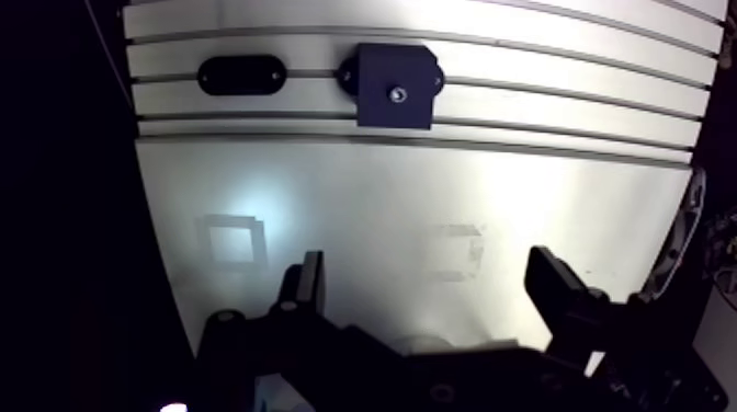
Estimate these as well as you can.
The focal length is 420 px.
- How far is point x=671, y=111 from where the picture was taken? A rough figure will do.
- 0.46m
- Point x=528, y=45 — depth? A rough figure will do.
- 0.43m
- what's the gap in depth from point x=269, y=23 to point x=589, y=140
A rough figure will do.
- 0.06m
